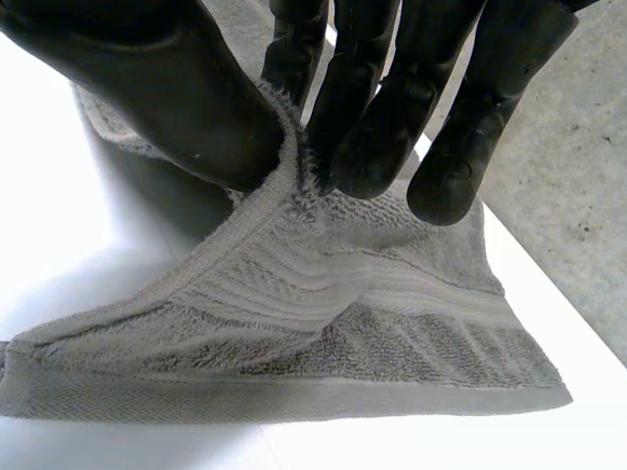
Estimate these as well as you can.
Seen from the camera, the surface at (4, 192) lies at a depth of 17 cm.
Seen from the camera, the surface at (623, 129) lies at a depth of 53 cm.
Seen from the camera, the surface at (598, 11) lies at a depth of 53 cm.
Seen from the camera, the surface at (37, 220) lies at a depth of 17 cm.
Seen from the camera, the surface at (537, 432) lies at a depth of 33 cm.
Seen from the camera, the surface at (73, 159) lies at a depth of 20 cm.
